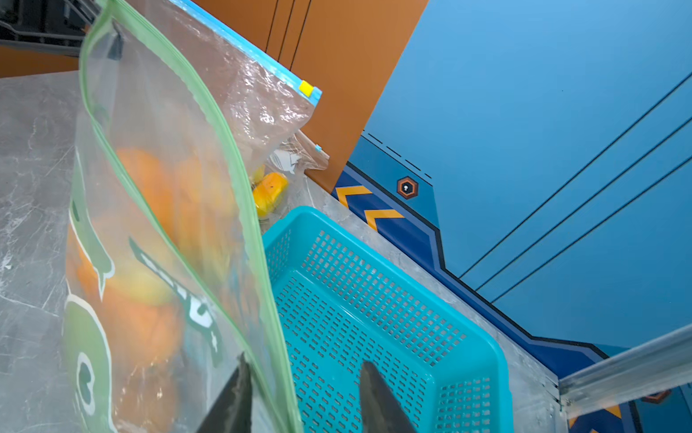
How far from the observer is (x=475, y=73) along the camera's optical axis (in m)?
0.499

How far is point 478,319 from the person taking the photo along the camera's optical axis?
0.638 m

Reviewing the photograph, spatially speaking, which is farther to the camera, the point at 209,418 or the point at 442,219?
the point at 442,219

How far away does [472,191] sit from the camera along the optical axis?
58.0 cm

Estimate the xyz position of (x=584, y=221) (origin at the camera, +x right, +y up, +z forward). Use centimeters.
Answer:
(36.8, -0.7, 52.7)

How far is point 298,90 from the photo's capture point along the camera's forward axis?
29.2cm

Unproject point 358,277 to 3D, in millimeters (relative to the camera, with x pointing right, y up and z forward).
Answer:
(16, -87, 475)

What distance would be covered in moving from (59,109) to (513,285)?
91.8cm

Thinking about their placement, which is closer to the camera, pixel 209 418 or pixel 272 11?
pixel 209 418

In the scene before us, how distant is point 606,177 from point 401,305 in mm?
344

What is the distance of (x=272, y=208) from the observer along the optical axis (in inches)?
21.01

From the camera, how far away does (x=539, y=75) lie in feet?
1.540

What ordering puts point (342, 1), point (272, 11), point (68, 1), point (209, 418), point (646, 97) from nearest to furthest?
point (209, 418) → point (68, 1) → point (646, 97) → point (342, 1) → point (272, 11)

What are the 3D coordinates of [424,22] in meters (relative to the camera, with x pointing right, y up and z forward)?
(0.122, 0.291, 0.494)

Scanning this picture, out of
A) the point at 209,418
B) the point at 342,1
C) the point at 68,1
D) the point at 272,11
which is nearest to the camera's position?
the point at 209,418

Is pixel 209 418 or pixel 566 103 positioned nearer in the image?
pixel 209 418

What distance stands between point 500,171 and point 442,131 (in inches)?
4.50

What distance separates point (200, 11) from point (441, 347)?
512 mm

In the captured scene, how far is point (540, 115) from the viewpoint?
19.27 inches

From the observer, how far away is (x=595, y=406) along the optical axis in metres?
0.603

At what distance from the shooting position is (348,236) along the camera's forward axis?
1.514 feet

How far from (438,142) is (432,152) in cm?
2.1

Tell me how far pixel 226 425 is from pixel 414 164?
574 millimetres
